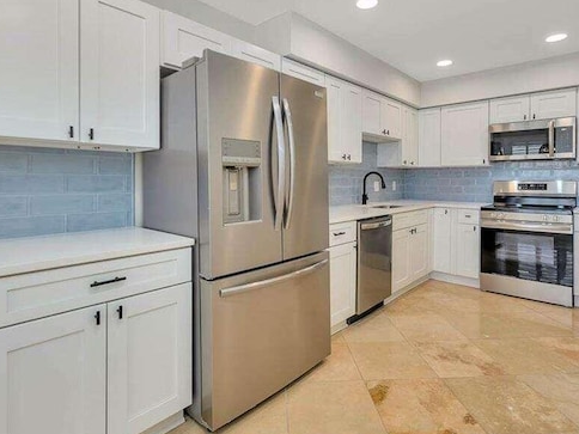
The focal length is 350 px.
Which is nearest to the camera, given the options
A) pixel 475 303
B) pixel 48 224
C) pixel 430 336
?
pixel 48 224

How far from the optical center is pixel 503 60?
3.68 meters

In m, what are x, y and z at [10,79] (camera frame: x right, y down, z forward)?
(-1.17, -0.58, 1.47)

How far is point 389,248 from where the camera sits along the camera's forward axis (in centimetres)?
332

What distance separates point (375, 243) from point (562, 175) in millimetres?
2475

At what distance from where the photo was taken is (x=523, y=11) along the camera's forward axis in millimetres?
2618

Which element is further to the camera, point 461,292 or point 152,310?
point 461,292

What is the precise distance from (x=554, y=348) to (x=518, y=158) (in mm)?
2174

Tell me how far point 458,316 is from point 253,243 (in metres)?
2.33

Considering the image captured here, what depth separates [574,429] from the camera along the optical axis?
1.72 meters

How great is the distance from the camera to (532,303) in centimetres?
351

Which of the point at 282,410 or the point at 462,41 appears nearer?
the point at 282,410

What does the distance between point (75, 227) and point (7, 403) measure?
0.97 m

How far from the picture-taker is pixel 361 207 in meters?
3.70

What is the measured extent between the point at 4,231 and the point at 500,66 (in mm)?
4667

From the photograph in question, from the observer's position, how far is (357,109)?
11.4 feet

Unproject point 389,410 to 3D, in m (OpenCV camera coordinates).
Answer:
(0.54, 1.04, 1.90)

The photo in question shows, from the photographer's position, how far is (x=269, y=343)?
76.6 inches

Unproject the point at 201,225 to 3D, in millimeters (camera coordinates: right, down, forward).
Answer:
(-427, 40, 1714)

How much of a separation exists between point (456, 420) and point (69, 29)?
2676 mm

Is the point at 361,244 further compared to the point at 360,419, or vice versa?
the point at 361,244

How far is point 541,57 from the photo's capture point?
358 cm

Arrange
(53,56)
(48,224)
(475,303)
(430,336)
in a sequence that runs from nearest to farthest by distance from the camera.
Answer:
1. (53,56)
2. (48,224)
3. (430,336)
4. (475,303)
